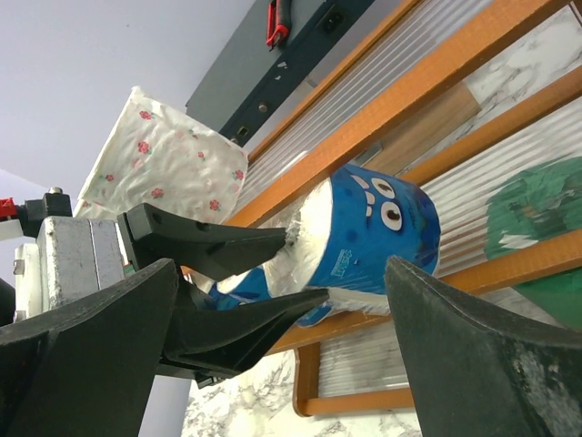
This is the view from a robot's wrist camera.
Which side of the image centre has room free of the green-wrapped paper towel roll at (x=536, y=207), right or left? left
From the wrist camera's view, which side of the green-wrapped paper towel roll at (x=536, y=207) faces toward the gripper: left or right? left
